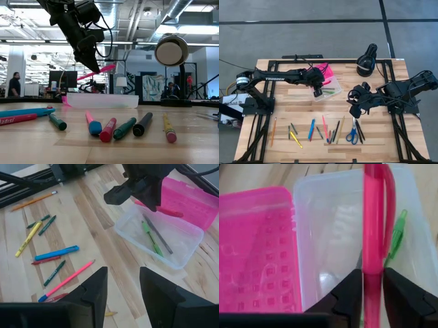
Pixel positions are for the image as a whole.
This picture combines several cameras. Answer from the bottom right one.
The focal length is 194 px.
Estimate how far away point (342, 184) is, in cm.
22.5
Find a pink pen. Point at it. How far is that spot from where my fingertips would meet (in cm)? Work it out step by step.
Where the fingertips would meet: pixel (373, 278), depth ≈ 11.0 cm
Pink pen: pixel (372, 219), depth ≈ 9.7 cm
Ahead = object depth - fingertip depth = 9.7 - 11.0 = -1.3 cm
Right of the fingertips ≈ -0.2 cm
Down from the fingertips ≈ -3.1 cm
Distance = √(ahead² + right² + down²) = √((-1.3)² + (-0.2)² + (-3.1)²) = 3.4 cm
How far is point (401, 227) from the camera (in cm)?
22.0
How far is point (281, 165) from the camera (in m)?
0.264
